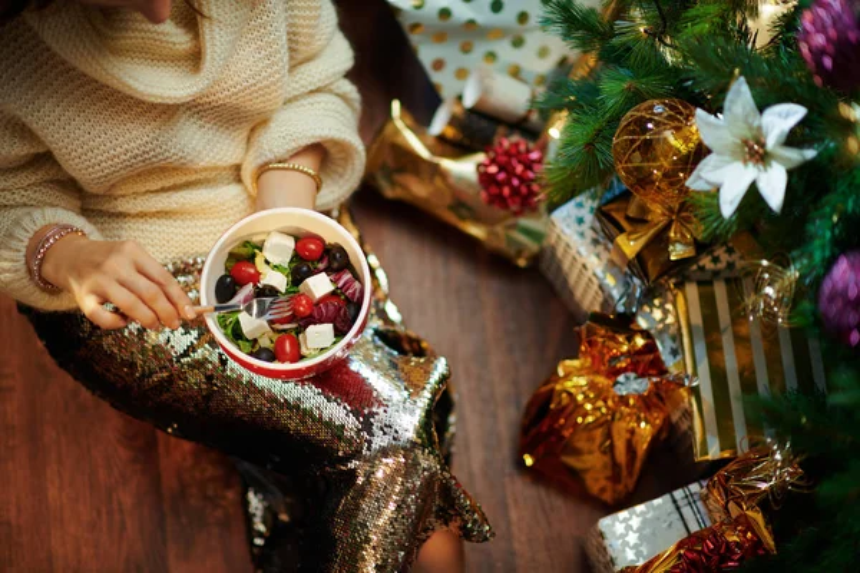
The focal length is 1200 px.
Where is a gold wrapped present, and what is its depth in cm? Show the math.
Pixel: (602, 410)
Endpoints: (564, 480), (644, 331)
Size in pixels = √((644 − 564)² + (480 − 331)²) = 169 px
Real size ≈ 21.8 cm
Distance from the camera = focal length × real size / size in pixels = 1200 × 21.8 / 169 = 154.8 cm
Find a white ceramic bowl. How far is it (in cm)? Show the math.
Pixel: (297, 229)
Endpoints: (274, 209), (300, 378)
Size in pixels = √((300 − 274)² + (378 − 209)²) = 171 px
Real size ≈ 17.5 cm
Distance from the camera = focal length × real size / size in pixels = 1200 × 17.5 / 171 = 122.8 cm
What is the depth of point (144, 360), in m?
1.285
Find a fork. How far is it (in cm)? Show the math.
Pixel: (255, 307)
Endpoints: (194, 308), (291, 307)
Size in pixels = √((291 − 194)² + (308 − 307)²) = 97 px
Real size ≈ 9.8 cm
Distance from the camera = focal length × real size / size in pixels = 1200 × 9.8 / 97 = 121.2 cm
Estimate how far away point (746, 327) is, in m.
1.410
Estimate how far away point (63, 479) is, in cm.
160.6
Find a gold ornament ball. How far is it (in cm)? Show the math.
Pixel: (658, 149)
Endpoints: (652, 201), (664, 99)
Size in pixels = √((664 − 652)² + (201 − 99)²) = 103 px
Real size ≈ 10.2 cm
Distance from the camera = focal length × real size / size in pixels = 1200 × 10.2 / 103 = 118.8 cm
